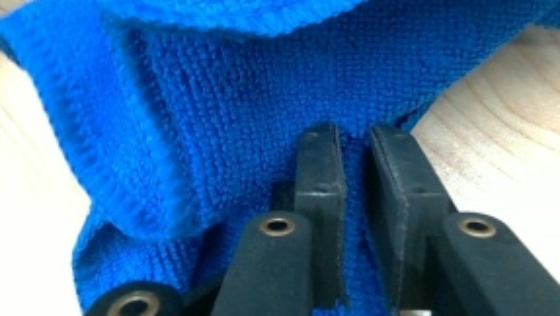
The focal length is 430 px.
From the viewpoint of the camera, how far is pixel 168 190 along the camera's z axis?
3.10 inches

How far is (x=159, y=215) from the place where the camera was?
0.267 feet

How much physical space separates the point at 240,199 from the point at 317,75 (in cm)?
3.0

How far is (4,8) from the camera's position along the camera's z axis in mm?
165

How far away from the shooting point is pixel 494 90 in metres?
0.118

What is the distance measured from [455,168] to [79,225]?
0.105 metres

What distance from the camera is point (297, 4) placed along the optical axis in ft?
0.206

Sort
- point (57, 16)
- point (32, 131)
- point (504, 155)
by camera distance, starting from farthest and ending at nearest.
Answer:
point (32, 131)
point (504, 155)
point (57, 16)

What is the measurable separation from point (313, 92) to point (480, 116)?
2.27 inches

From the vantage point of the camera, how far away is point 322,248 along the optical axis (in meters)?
0.072

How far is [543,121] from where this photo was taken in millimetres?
112

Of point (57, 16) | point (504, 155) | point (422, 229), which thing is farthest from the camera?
point (504, 155)

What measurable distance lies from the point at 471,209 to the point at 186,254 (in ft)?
0.232

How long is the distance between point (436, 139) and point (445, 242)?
0.196ft

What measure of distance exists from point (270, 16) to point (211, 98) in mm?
20

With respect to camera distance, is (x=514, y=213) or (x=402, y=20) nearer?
(x=402, y=20)

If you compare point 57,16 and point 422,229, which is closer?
point 422,229

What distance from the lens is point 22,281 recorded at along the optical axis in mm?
121

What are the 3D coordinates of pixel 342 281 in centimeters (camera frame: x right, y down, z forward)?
(1.2, 2.3, 7.9)

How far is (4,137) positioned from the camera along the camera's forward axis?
141 millimetres

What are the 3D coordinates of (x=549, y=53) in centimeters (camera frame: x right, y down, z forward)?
(8.2, -3.2, 12.0)

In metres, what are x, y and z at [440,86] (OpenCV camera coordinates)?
(0.036, -0.016, 0.093)
